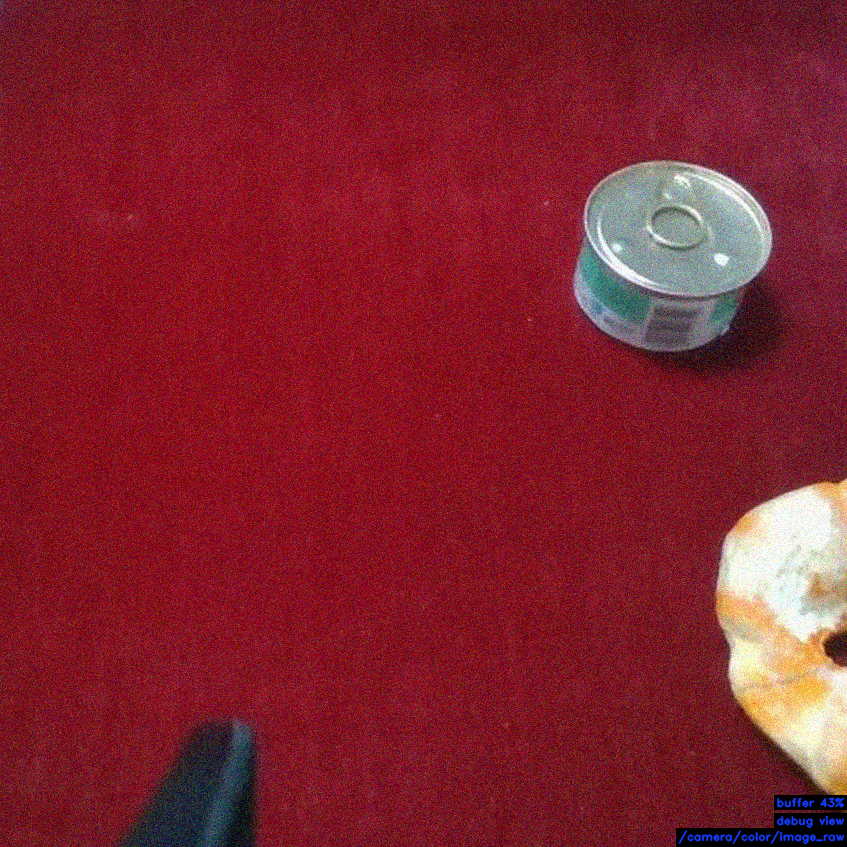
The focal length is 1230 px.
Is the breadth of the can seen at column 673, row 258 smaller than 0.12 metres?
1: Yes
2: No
1: Yes

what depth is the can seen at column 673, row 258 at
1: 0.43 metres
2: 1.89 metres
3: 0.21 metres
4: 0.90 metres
1: 0.43 metres

